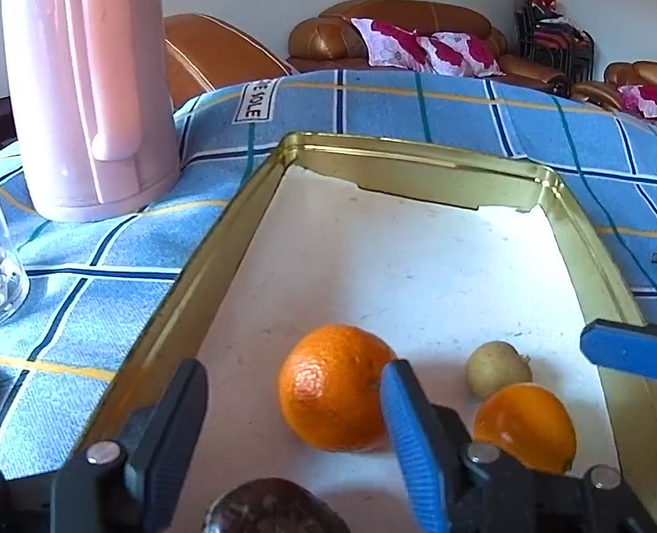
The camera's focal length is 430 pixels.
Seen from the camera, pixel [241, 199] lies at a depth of 22cm.
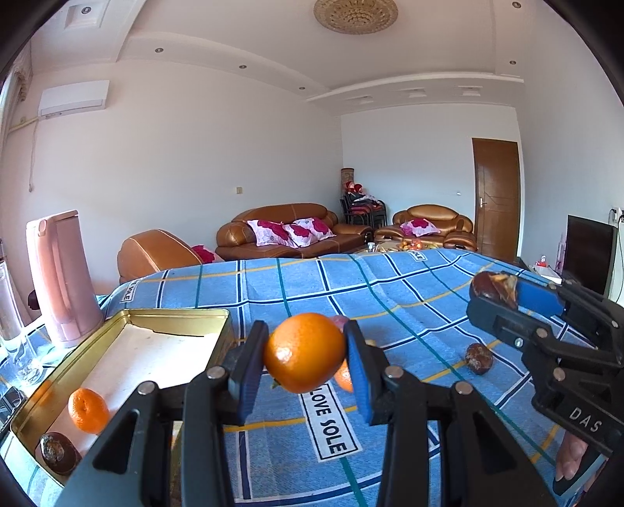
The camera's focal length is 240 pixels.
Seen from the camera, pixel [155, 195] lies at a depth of 202cm.
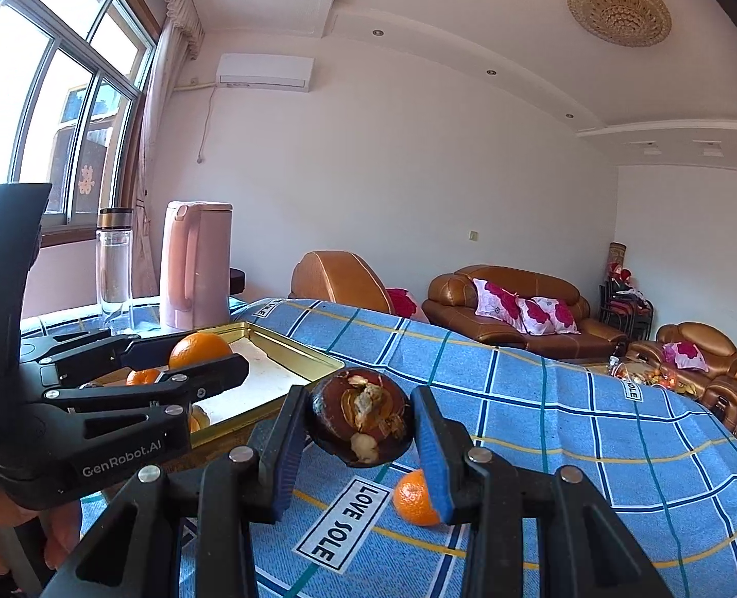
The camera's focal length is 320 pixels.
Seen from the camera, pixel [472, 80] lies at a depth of 251cm.
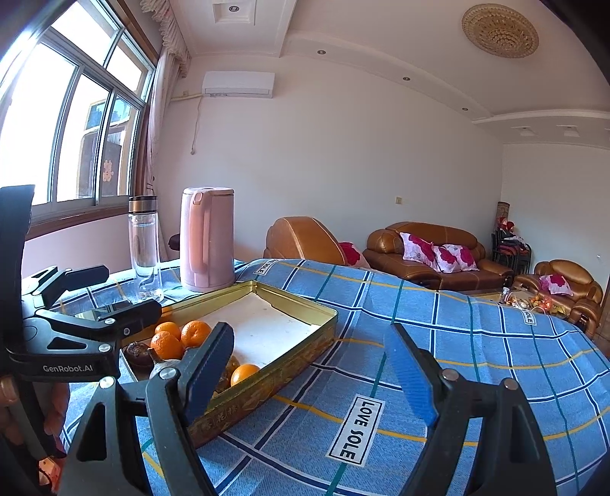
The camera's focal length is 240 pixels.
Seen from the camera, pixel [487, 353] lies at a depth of 29cm.
